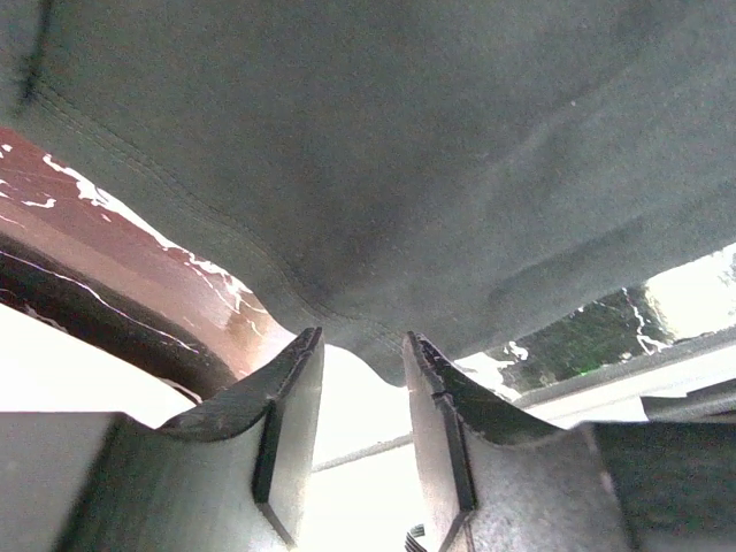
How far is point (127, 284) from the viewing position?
7.30 inches

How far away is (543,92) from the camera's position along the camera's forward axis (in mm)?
104

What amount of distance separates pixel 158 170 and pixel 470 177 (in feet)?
0.312

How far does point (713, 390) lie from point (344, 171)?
0.556ft

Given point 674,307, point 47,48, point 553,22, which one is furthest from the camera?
point 674,307

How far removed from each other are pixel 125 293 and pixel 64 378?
0.054 meters

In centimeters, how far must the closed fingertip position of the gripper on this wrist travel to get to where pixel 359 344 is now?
4.0

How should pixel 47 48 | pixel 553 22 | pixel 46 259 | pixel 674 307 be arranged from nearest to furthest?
pixel 553 22 < pixel 47 48 < pixel 674 307 < pixel 46 259

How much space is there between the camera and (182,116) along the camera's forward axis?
124 mm

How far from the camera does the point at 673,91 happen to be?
0.099 meters

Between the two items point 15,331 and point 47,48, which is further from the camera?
point 15,331

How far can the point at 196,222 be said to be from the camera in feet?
0.499

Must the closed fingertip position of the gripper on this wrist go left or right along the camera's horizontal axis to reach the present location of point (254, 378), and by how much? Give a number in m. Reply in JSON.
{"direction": "left", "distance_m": 0.023}

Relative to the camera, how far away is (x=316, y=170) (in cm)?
13.0

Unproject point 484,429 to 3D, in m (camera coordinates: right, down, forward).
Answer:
(0.017, 0.023, 0.068)

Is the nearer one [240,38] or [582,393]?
[240,38]

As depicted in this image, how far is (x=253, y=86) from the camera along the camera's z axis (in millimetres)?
114

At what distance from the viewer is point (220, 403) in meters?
0.083

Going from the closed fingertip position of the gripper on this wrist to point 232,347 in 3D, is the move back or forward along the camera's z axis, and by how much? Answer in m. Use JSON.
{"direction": "forward", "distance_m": 0.059}

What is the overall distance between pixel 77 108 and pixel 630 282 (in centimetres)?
17.4

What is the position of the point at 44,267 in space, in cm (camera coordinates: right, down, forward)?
(-13.6, -0.5, 18.6)

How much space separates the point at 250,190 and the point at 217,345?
9.7 centimetres

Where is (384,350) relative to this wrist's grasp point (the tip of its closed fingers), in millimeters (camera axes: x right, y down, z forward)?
(8, 10, 38)

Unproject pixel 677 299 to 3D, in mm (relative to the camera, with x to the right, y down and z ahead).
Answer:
(100, 6, 143)

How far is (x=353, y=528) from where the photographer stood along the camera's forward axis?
0.366 m

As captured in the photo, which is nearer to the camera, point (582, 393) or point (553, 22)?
point (553, 22)
